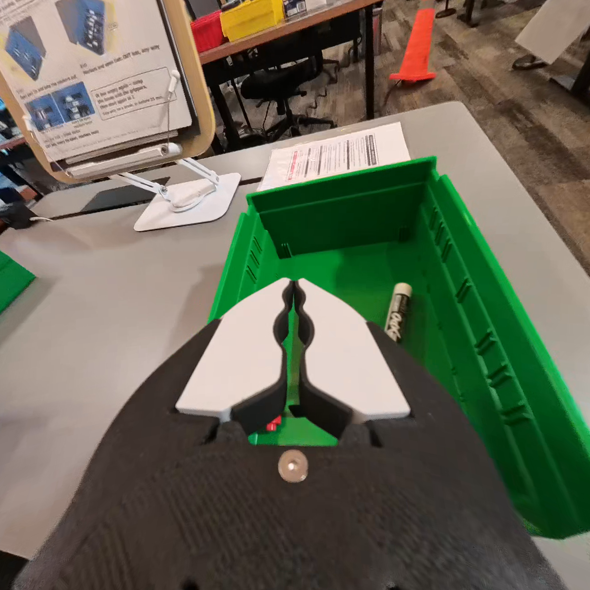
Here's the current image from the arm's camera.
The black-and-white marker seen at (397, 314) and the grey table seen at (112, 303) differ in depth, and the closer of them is the black-and-white marker.
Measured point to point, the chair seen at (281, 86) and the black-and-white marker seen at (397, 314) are 210.4 centimetres apart.
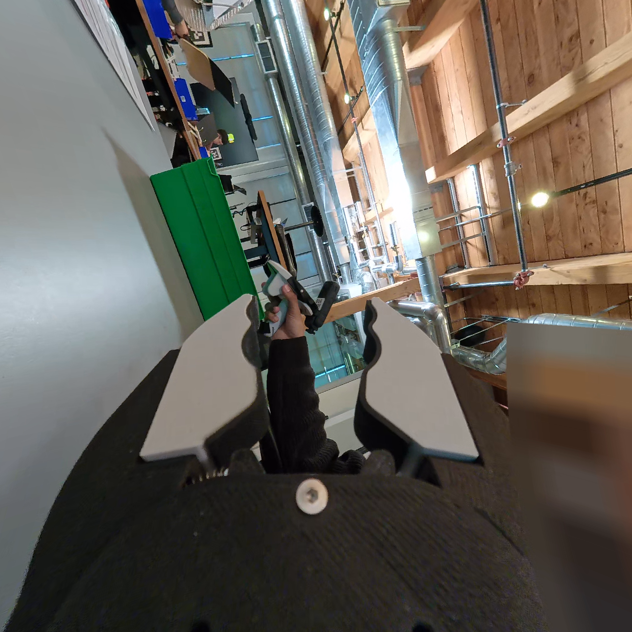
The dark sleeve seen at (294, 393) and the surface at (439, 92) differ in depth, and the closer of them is the dark sleeve seen at (294, 393).
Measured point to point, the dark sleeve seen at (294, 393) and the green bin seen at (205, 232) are 34.3 centimetres apart.
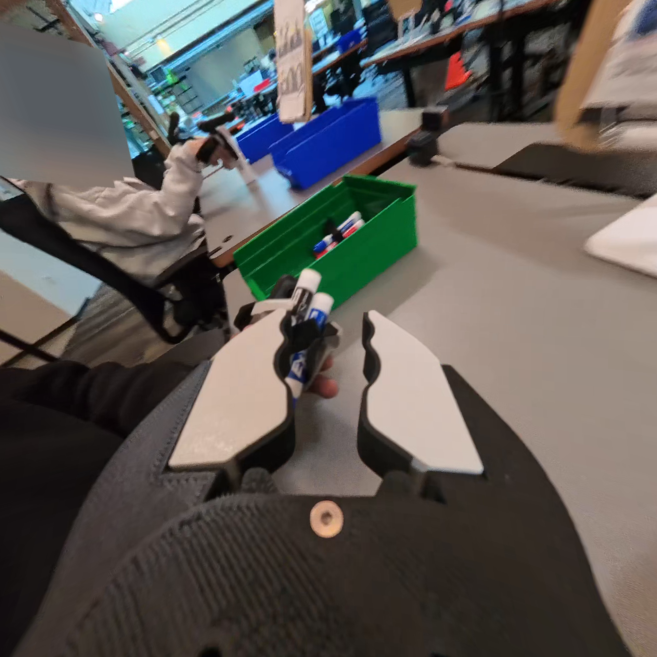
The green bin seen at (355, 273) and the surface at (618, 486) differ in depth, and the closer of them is the surface at (618, 486).
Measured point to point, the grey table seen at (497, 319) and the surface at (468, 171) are 42.3 centimetres apart.
